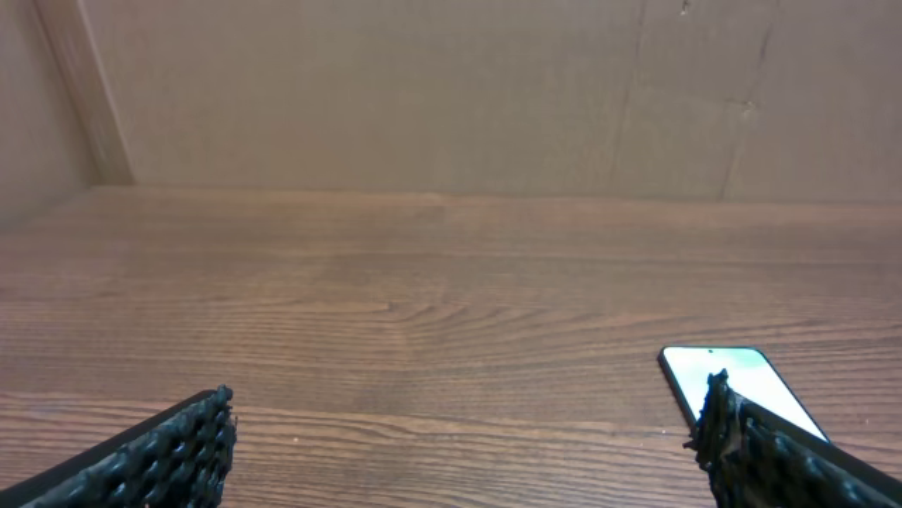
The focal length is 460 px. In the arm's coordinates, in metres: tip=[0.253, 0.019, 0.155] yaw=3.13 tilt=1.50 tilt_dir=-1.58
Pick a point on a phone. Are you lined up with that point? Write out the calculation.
Phone: pixel (691, 361)
Going straight down, the gripper lands: below the image
Gap right in the image ~ 0.178 m
Gap up in the image ~ 0.186 m
Image right, in the arm's axes = (cos(yaw), sin(yaw)) = (cos(3.13), sin(3.13)) = (-1.000, 0.012)
Image up, in the arm's axes = (-sin(yaw), cos(yaw)) = (-0.012, -1.000)
Move = gap right * image right + gap up * image up = 0.178 * (-1.000, 0.012) + 0.186 * (-0.012, -1.000) = (-0.180, -0.184) m
Target = tip + move = (0.253, 0.019) + (-0.180, -0.184) = (0.073, -0.165) m
Distance to move = sqrt((-0.180)**2 + (-0.184)**2) = 0.257 m
Lined up (within 0.02 m)? 0.257 >= 0.02, so no
